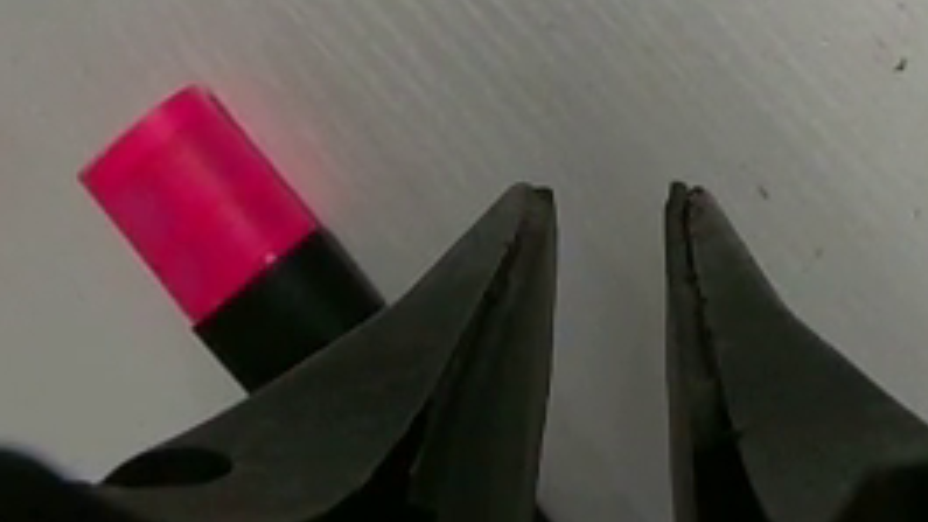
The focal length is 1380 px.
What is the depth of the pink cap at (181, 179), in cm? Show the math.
Actual size ≈ 3.1 cm
Edge pixels: (137, 123), (254, 271)
Size in the image = √((254 − 137)² + (271 − 123)²) = 189 px
Distance from the camera = focal length × actual size / size in the image = 1380 × 3.1 / 189 = 22.6 cm
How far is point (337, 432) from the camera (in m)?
0.081
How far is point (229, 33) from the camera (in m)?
0.238
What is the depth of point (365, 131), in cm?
23.7
